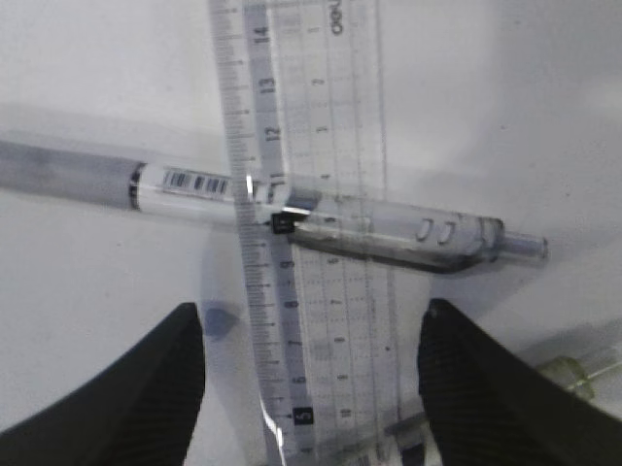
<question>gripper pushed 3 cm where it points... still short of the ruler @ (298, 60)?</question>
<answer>nope</answer>
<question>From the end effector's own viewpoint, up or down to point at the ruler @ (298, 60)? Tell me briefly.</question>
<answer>Move the hand up.</answer>
